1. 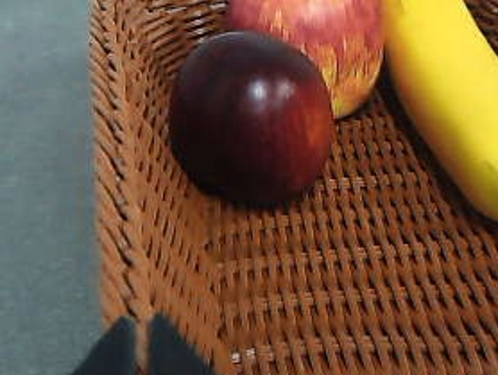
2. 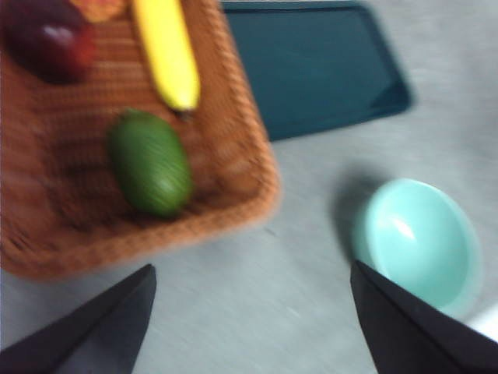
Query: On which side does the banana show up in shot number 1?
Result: right
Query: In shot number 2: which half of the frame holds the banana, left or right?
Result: left
